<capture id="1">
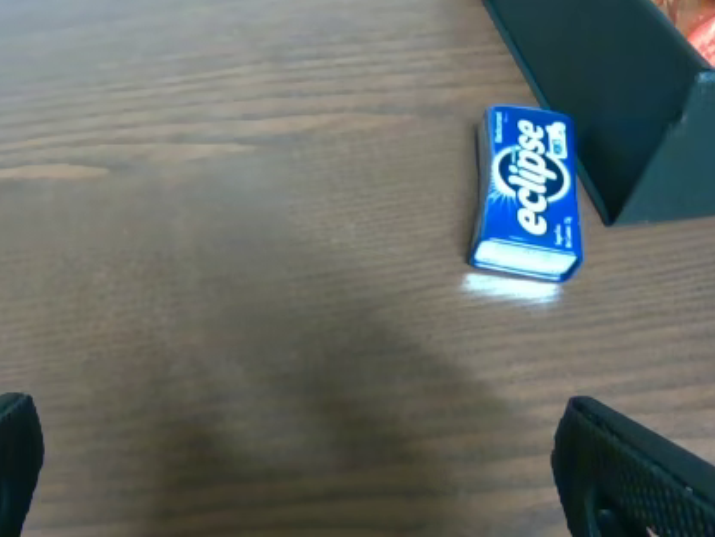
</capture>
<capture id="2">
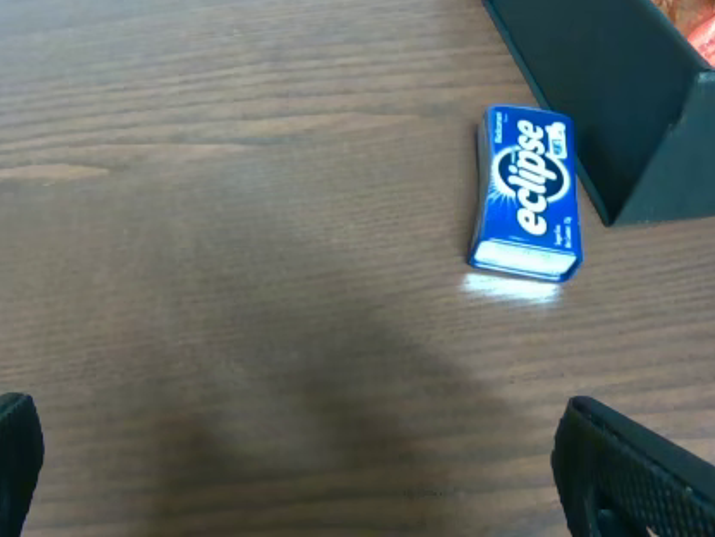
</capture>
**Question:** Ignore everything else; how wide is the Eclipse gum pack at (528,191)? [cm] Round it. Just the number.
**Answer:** 4

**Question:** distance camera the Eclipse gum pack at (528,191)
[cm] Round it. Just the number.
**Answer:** 22

